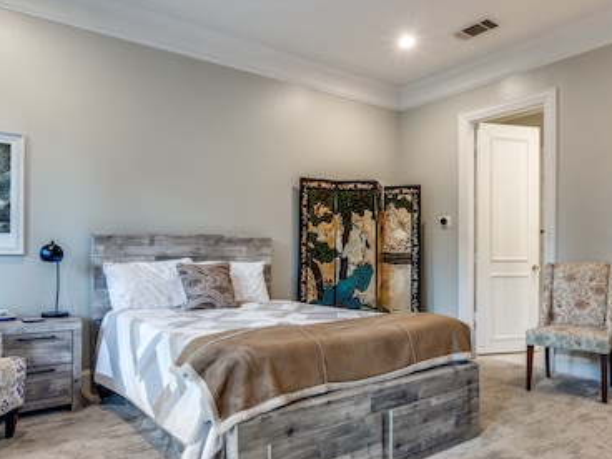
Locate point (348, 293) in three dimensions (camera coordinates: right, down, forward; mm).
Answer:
(449, 701, 5209)

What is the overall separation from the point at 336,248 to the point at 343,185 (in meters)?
0.70

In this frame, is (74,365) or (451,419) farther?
(74,365)

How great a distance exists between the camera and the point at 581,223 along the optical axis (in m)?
4.47

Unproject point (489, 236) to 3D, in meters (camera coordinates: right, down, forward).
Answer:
(2.02, 0.10, 5.48)

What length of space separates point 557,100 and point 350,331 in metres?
3.52

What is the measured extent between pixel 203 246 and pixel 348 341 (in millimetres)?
2322

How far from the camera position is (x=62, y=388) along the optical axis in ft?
10.5

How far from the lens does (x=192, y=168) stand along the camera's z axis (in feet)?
14.6

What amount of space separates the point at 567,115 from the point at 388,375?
3439 millimetres

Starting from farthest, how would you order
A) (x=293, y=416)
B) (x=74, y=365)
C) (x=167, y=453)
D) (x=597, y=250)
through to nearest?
(x=597, y=250)
(x=74, y=365)
(x=167, y=453)
(x=293, y=416)

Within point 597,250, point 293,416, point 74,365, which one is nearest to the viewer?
point 293,416

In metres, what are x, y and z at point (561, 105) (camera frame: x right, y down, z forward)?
(2.34, -1.12, 4.69)

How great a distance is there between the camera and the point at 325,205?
17.2 feet

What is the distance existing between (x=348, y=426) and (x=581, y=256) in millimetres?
3227

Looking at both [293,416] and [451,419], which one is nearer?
[293,416]

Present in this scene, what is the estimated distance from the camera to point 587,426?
10.2ft

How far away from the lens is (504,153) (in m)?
5.62

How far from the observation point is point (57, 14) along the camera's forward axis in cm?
383

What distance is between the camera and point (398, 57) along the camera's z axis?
5.25 metres

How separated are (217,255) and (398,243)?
2180 millimetres

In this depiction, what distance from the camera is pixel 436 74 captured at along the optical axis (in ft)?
18.6

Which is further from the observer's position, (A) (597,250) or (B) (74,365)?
(A) (597,250)
